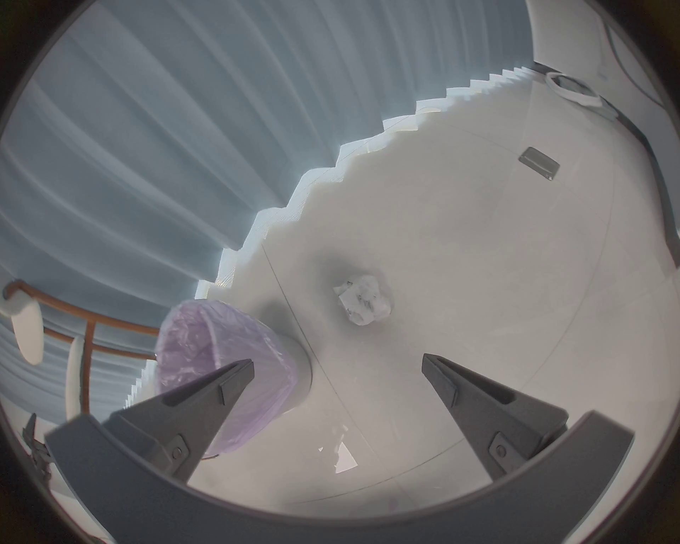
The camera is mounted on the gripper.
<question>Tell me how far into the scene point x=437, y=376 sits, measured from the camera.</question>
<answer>7.6 cm</answer>
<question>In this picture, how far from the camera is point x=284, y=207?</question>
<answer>60.6 cm</answer>
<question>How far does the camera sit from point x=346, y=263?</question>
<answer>44.2 cm</answer>
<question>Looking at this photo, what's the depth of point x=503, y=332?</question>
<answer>24.4 cm</answer>
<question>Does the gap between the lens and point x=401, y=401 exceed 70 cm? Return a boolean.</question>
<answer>false</answer>
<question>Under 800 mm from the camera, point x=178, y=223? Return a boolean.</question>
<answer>true</answer>
